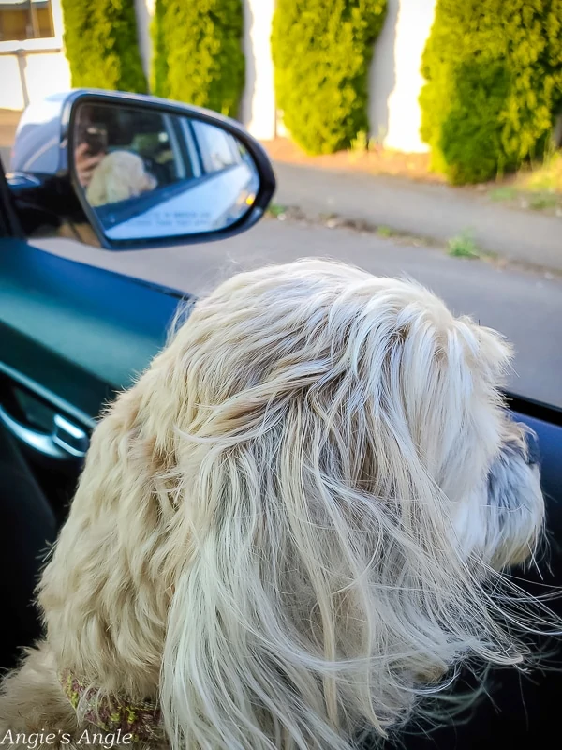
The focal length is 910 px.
From end to end, how long is the mirror glass? No need to be exact. Don't use digits. Seven inches
the depth at the dog's collar? No need to be exact. Don't use digits. Eighteen inches
What is the distance between the mirror glass at 160,172 and the dog's collar at 112,711, measured point to point? No need to be exact. Don't use digits. Twenty-one inches
